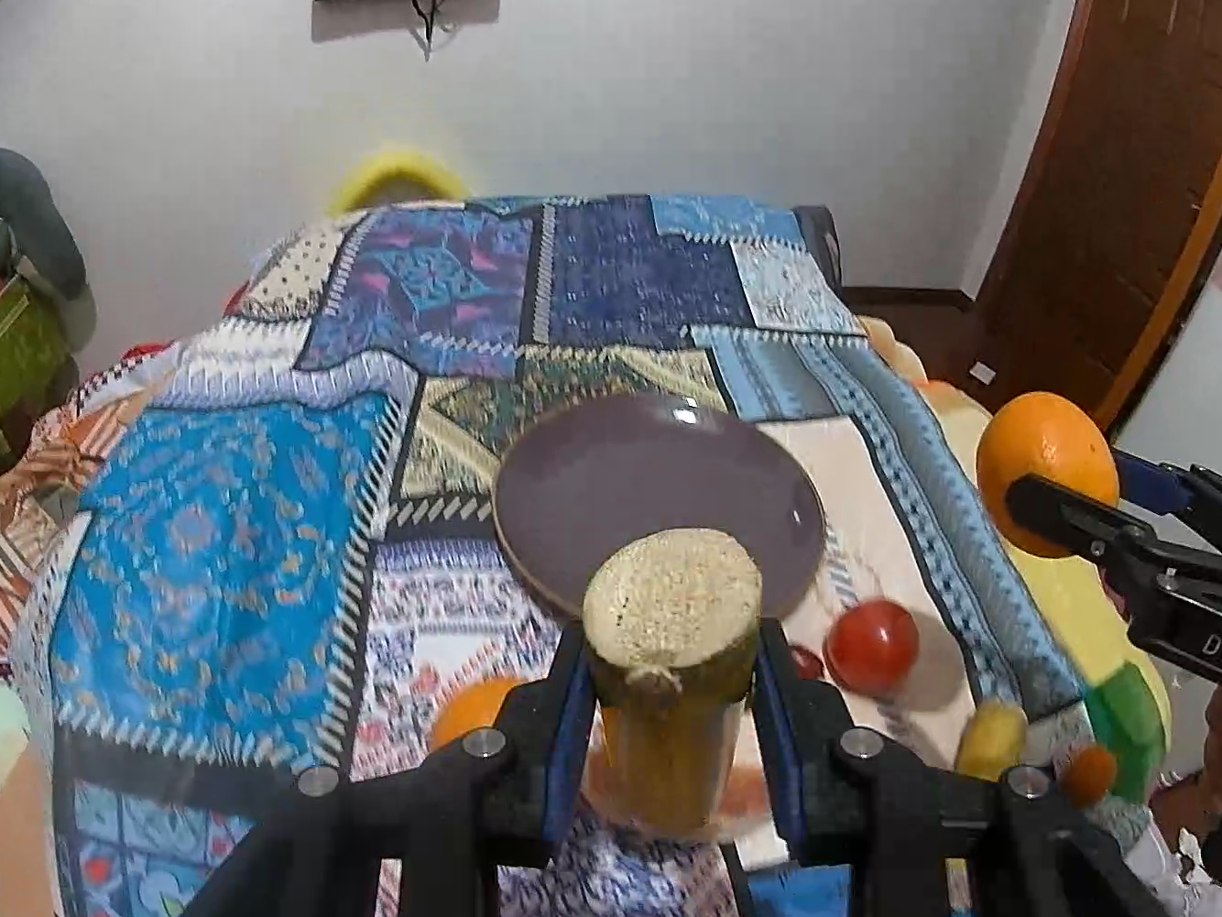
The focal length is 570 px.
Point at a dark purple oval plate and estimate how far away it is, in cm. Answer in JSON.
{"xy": [616, 470], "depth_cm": 35.1}
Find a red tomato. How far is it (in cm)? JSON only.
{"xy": [869, 648], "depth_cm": 26.1}
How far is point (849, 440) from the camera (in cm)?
41.5
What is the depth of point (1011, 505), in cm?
16.0
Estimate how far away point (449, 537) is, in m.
0.298
